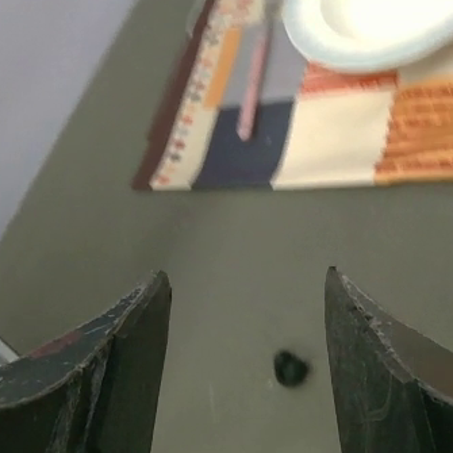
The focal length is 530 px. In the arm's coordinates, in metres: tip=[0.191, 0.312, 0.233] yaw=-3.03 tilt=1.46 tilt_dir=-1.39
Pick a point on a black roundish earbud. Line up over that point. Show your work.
Black roundish earbud: pixel (292, 369)
Going straight down, the gripper lands at: (448, 417)
Gap right in the image ≈ -0.093 m
Gap up in the image ≈ 0.038 m
Image right, in the arm's axes = (cos(yaw), sin(yaw)) = (cos(-3.03), sin(-3.03)) = (-0.994, -0.111)
Image up, in the arm's axes = (-sin(yaw), cos(yaw)) = (0.111, -0.994)
Move = gap right × image right + gap up × image up = -0.093 × (-0.994, -0.111) + 0.038 × (0.111, -0.994) = (0.097, -0.027) m
Target = tip + move = (0.191, 0.312) + (0.097, -0.027) = (0.288, 0.285) m
Distance to move = √(0.097² + (-0.027)²) = 0.101 m
Lined up before moving (within 0.02 m)? 0.101 ≥ 0.02, so no
